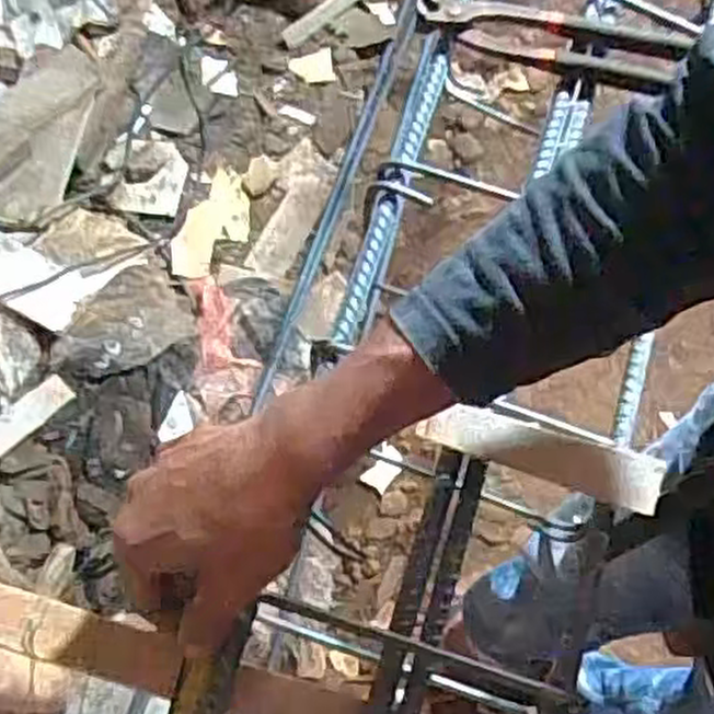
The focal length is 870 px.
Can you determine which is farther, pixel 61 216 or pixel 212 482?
pixel 61 216

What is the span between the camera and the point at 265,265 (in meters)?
1.490

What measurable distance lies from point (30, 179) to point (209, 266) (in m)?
0.326

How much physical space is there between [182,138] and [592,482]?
125.6 centimetres

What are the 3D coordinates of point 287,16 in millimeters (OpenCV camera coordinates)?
(-127, -620, 1648)

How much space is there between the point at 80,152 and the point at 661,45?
1.134 metres

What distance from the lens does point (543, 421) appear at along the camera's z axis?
0.506 m

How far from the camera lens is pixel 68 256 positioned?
1.399 metres

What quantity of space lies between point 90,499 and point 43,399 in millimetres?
171

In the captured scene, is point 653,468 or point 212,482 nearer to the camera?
point 212,482

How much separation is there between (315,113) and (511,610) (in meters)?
0.944

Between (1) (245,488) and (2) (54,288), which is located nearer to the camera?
(1) (245,488)

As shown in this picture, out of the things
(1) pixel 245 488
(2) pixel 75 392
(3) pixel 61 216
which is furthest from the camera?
(3) pixel 61 216

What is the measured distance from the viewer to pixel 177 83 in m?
1.602

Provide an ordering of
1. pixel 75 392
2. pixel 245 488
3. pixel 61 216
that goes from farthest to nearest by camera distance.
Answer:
pixel 61 216, pixel 75 392, pixel 245 488

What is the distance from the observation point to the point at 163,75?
1.600m

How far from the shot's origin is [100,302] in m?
1.364

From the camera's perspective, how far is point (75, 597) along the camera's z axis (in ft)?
4.032

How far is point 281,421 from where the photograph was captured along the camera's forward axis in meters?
0.393

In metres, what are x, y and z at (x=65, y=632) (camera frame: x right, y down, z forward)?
(-0.164, 0.155, 0.477)

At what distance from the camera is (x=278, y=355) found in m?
1.411

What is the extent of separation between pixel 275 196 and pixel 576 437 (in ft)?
3.663

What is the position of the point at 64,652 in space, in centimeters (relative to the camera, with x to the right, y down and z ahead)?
(-16.4, 16.5, 47.3)
